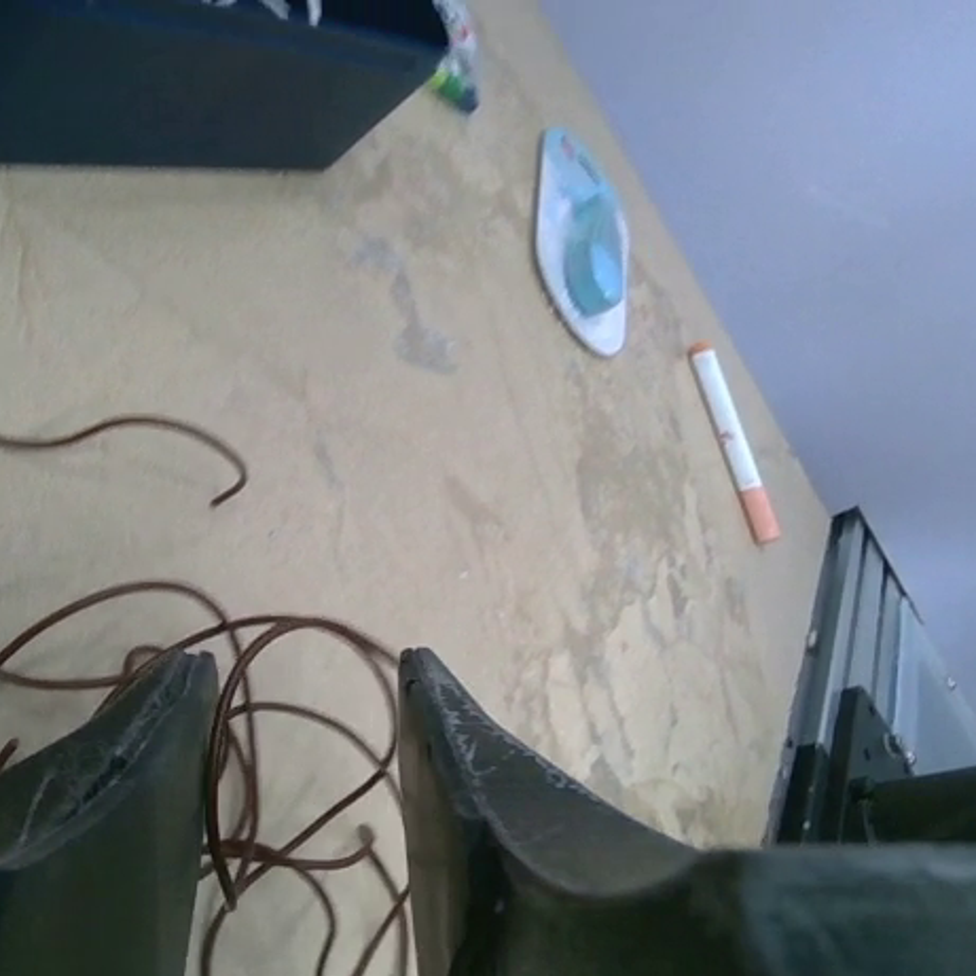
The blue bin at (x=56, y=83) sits 14.4 centimetres from the gripper's fingertips.
